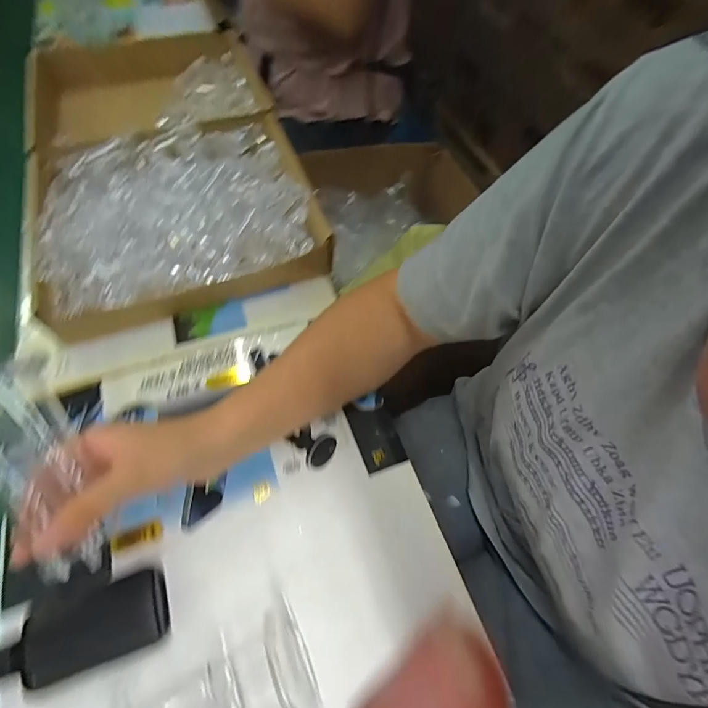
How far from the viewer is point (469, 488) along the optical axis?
18.18 inches

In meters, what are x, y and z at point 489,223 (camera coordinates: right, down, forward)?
(0.099, -0.095, 0.295)

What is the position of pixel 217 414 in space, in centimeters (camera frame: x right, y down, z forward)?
(-10.7, 4.7, 31.6)

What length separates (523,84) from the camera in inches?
39.46

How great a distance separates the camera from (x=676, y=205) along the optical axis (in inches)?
7.74

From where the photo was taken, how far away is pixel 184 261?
1.367 ft

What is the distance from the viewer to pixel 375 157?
0.75 m

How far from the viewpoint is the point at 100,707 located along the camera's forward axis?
0.861 feet

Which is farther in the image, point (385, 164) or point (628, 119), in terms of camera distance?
point (385, 164)

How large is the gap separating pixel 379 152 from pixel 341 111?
0.750 ft

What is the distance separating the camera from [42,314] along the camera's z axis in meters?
0.40

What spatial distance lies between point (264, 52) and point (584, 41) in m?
0.74

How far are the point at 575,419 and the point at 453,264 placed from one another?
14.5 centimetres

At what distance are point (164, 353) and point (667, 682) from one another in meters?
0.46

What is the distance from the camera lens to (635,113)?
20.3cm

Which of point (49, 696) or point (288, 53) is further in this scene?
point (288, 53)

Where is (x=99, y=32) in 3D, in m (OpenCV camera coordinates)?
(-0.485, -0.611, 0.769)

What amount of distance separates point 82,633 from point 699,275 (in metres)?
0.45

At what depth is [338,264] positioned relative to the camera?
841mm

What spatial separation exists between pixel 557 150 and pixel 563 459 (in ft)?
0.65

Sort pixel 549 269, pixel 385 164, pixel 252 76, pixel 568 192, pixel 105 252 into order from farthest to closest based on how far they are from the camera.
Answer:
pixel 385 164 > pixel 252 76 > pixel 105 252 > pixel 549 269 > pixel 568 192

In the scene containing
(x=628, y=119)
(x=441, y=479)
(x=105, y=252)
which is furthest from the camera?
(x=441, y=479)

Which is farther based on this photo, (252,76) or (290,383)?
(252,76)
